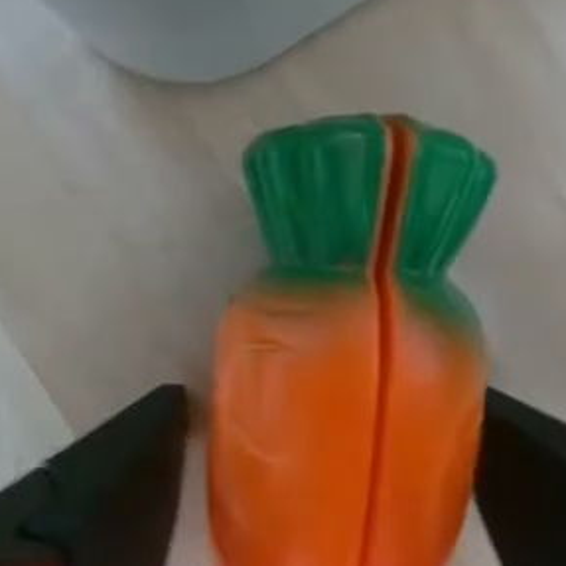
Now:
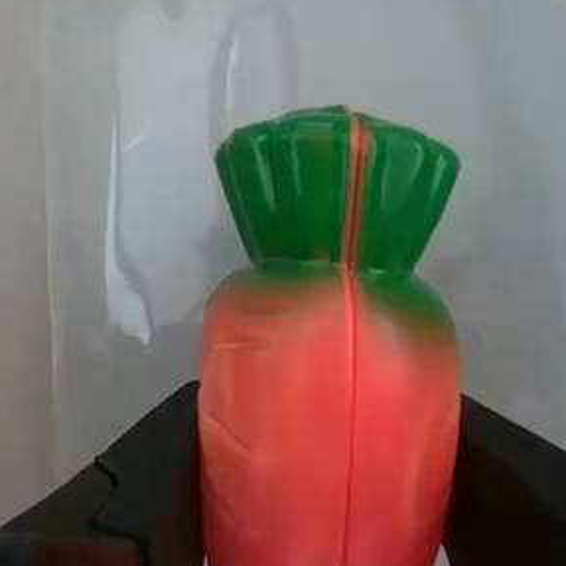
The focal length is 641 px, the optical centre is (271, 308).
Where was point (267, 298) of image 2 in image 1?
moved
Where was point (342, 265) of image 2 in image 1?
moved
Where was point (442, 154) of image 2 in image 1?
moved
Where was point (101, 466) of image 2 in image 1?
on the gripper
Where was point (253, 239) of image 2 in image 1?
moved
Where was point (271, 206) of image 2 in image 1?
moved
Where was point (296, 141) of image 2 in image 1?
moved
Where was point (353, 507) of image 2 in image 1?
moved
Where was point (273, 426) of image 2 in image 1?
moved
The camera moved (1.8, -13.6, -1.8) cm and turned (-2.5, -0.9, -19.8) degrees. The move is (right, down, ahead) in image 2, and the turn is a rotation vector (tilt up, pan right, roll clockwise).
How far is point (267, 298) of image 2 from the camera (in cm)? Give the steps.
Match in image 1: it moved, so can't triangulate
Estimated depth ≈ 8.2 cm
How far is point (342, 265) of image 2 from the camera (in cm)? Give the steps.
Match in image 1: it moved, so can't triangulate
Estimated depth ≈ 8.5 cm
